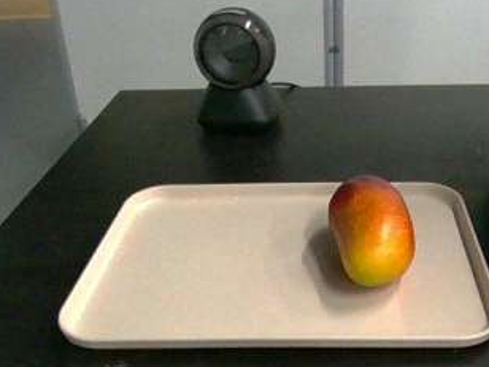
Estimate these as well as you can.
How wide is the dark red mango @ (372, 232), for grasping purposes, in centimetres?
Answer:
~5.7 centimetres.
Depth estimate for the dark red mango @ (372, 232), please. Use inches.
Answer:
~17.7 inches.
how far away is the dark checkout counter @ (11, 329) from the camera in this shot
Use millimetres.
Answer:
~445 millimetres.
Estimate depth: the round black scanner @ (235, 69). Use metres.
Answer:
~0.723 metres.
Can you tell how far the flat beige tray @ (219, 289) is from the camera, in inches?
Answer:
~18.8 inches.
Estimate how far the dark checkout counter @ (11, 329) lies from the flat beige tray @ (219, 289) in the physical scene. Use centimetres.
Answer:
~14.7 centimetres.
